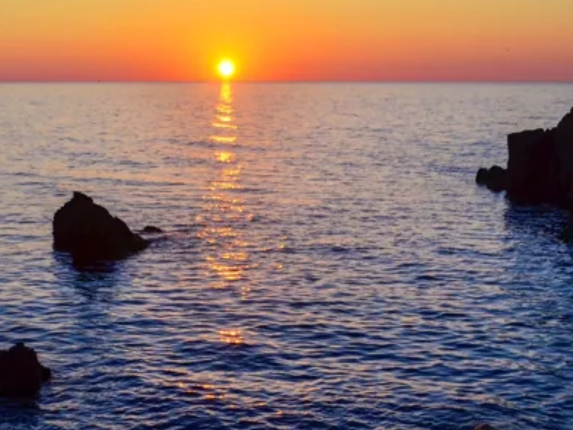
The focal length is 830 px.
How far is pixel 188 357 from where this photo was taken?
4509 centimetres

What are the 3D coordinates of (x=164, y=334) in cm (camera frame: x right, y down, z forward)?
(-734, 717, 4922)

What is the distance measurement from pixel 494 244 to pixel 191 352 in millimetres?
39038

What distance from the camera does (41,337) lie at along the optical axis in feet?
157

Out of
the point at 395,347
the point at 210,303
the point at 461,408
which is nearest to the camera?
the point at 461,408

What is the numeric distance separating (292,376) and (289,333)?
7.39 metres

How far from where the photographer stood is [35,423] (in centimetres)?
3565

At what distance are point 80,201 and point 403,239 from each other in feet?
96.8

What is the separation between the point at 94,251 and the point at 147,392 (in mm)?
31669

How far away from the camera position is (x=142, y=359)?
44.6m

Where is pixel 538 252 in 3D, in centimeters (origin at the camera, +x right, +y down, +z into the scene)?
(2139, 328, 7309)

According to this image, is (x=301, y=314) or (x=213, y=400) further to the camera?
(x=301, y=314)

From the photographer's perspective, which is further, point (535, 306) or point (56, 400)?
point (535, 306)

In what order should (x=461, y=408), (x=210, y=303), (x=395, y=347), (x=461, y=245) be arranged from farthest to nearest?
(x=461, y=245), (x=210, y=303), (x=395, y=347), (x=461, y=408)

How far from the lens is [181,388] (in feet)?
133

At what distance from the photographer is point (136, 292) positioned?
58.9m

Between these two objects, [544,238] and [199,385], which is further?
[544,238]

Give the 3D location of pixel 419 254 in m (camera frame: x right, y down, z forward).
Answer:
(11.17, 3.38, 71.80)

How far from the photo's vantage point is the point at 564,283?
62568 millimetres

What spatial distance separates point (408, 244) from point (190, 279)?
22.6m

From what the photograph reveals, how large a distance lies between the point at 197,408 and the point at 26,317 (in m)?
18.7

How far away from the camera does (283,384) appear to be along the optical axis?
41.4 m

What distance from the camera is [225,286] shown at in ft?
198
